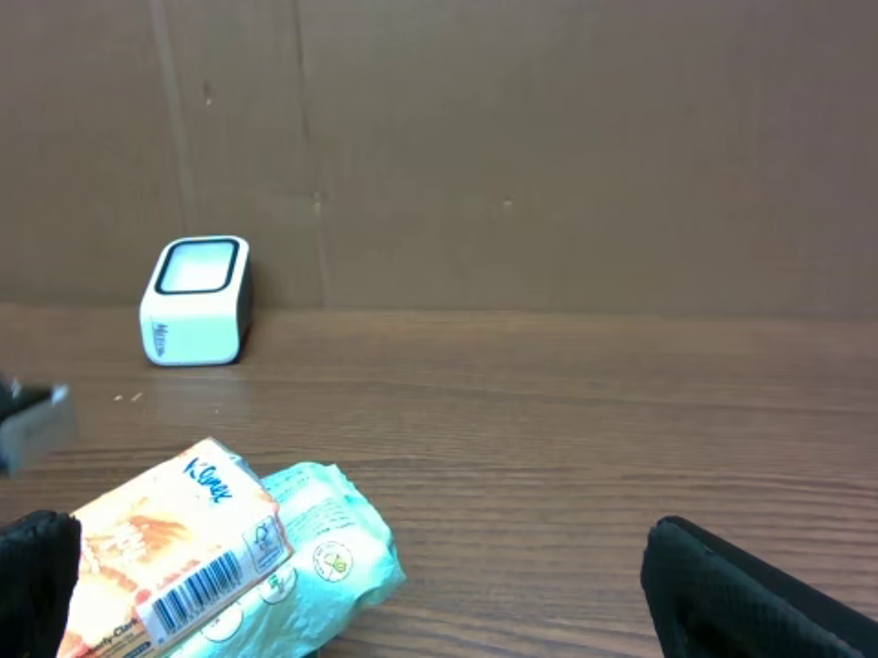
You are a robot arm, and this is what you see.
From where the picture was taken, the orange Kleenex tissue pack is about 17.7 cm away.
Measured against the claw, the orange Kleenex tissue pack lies left.
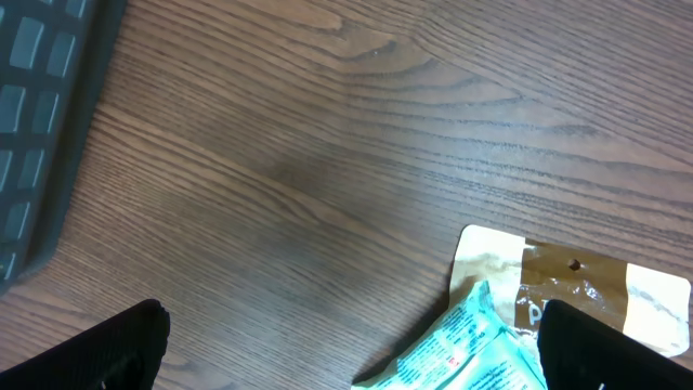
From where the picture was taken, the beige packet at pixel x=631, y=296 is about 23.7 cm away.
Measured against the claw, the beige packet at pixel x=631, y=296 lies right.
